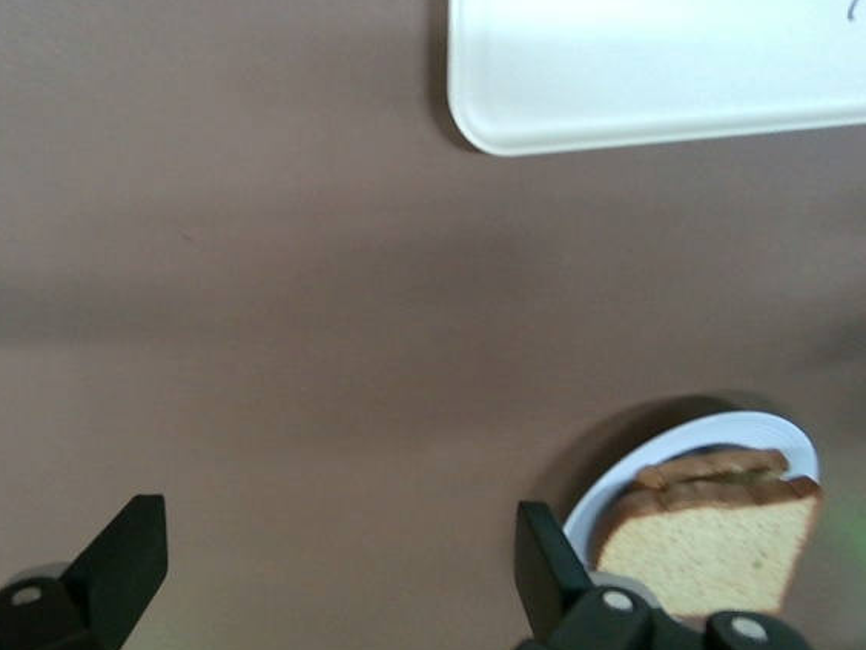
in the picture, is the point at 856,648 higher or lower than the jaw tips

lower

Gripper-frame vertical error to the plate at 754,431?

0.048 m down

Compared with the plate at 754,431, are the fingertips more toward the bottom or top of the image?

bottom

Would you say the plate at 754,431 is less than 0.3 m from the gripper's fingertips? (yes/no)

no

